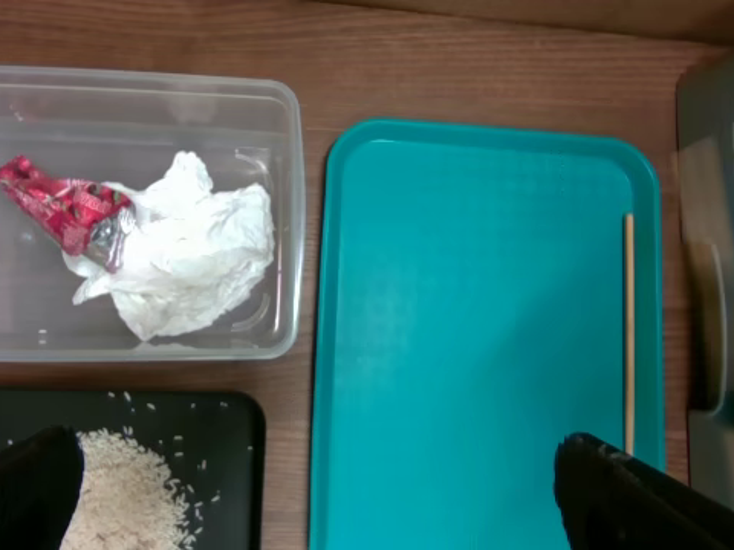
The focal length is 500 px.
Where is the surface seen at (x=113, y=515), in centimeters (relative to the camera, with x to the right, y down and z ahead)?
(-19.7, 18.8, 36.7)

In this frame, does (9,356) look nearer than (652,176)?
Yes

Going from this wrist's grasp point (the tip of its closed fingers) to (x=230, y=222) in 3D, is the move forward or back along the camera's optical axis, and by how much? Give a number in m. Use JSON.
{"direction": "forward", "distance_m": 0.284}

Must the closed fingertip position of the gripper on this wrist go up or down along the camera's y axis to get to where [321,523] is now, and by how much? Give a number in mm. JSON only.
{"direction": "down", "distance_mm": 168}

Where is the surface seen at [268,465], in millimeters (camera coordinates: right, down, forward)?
(-81, 156, 400)

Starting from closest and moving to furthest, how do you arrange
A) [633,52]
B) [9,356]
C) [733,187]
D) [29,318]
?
[9,356] < [29,318] < [733,187] < [633,52]

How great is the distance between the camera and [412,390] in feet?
1.40

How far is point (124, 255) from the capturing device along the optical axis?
35.7cm

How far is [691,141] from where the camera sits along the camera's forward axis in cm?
48.6

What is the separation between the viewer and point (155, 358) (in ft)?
1.17

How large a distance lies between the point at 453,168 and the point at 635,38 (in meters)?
0.23

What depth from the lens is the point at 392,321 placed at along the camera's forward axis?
1.410ft

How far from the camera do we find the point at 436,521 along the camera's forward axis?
42.0 cm

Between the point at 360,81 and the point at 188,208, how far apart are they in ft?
0.63

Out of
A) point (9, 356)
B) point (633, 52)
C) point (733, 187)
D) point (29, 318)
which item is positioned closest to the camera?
point (9, 356)

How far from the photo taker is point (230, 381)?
1.316ft

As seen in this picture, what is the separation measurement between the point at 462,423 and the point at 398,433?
0.06 m

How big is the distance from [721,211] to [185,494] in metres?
0.51

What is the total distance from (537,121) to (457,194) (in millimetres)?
108

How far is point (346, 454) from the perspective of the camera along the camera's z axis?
0.41 m

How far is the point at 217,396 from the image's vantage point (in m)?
0.40

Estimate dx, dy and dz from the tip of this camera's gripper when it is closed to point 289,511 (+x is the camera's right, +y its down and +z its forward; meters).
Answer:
(-0.054, 0.159, 0.305)

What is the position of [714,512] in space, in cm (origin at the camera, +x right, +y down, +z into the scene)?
(4.5, 3.1, 6.8)

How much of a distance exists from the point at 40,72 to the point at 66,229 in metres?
0.11

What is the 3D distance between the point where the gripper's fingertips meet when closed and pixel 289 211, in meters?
0.24

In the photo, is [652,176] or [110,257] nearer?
[110,257]

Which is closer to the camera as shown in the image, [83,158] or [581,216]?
[83,158]
